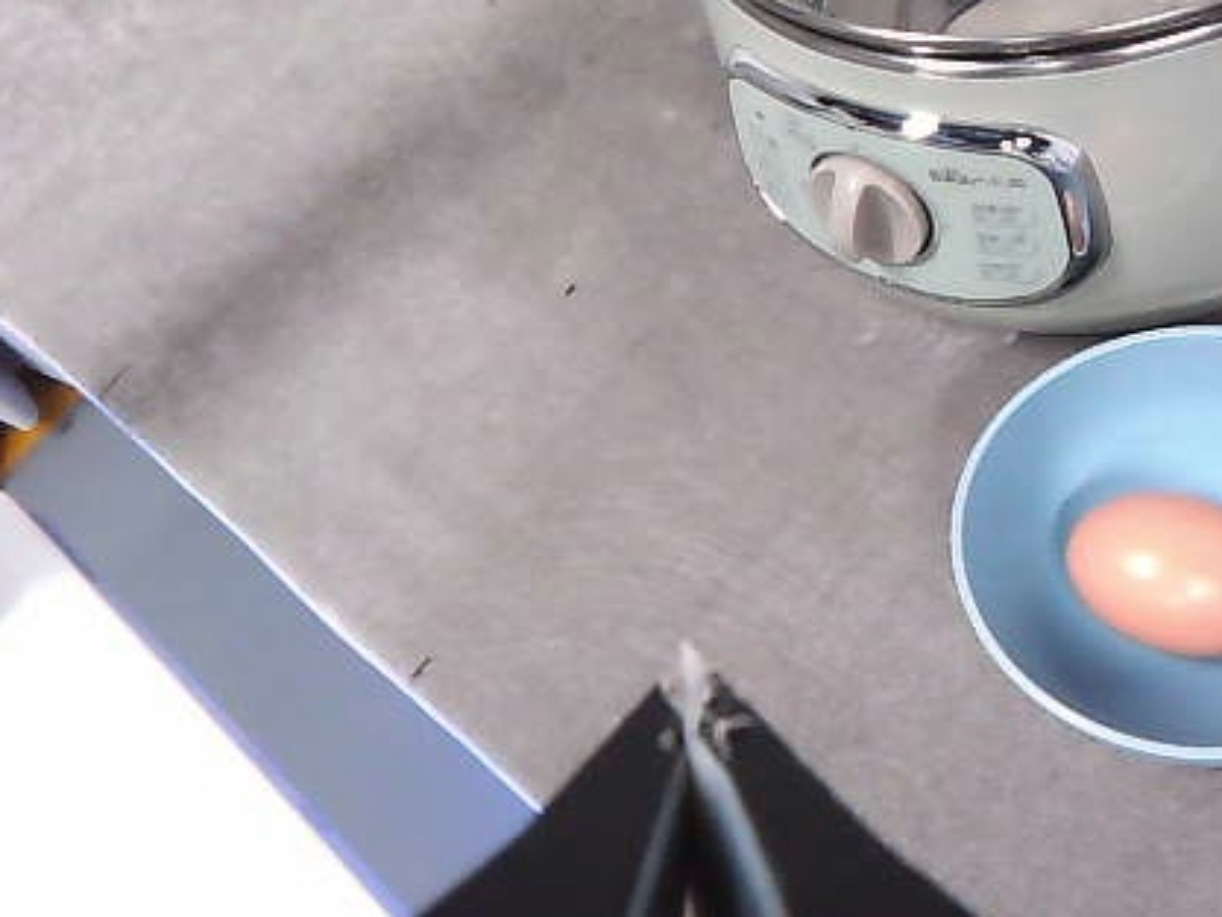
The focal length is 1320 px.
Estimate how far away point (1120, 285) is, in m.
0.37
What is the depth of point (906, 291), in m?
0.40
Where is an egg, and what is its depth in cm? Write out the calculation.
Pixel: (1170, 566)
Edge pixels: (1156, 647), (1205, 499)
Apparent span = √((1205 - 1156)² + (647 - 499)²) = 156 px
True span ≈ 4.2 cm
Depth = focal length × true span / apparent span = 1320 × 4.2 / 156 = 35.5 cm
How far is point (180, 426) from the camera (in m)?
0.55
